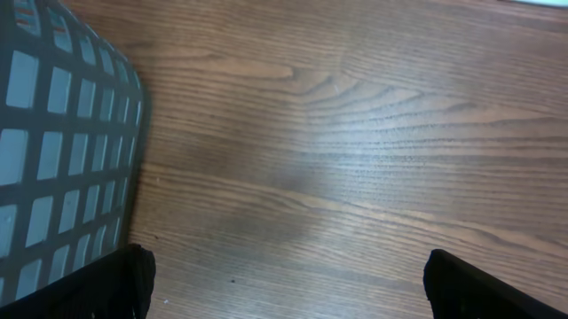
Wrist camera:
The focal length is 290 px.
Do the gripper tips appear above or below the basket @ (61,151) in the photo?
below
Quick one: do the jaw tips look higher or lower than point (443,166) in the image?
lower
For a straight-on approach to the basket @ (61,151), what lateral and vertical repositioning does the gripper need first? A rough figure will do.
13cm to the left, then 1cm up
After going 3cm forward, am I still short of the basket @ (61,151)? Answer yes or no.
yes
